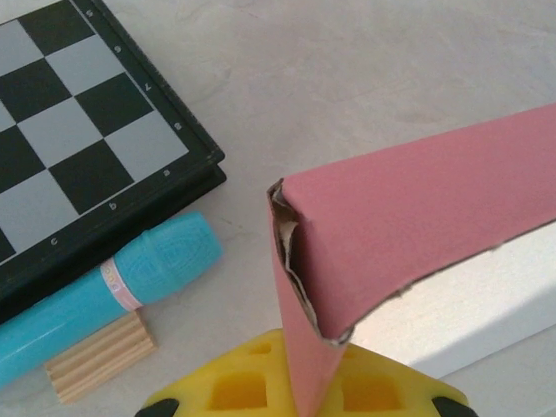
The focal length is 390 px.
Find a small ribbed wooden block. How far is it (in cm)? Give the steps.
Location: (112, 349)
Opposite edges: (87, 338), (111, 377)
Size in pixels = sqrt((111 - 87)**2 + (377 - 338)**2) = 46 px
Real size ~ 2.9 cm
Depth = focal length * real size / size in pixels = 390 * 2.9 / 46 = 24.6 cm
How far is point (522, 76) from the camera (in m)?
0.396
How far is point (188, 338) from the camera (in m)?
0.269
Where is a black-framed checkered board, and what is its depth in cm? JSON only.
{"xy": [99, 152], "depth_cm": 26.1}
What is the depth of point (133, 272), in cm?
23.8
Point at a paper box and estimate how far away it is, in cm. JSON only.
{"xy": [365, 226], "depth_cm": 5.8}
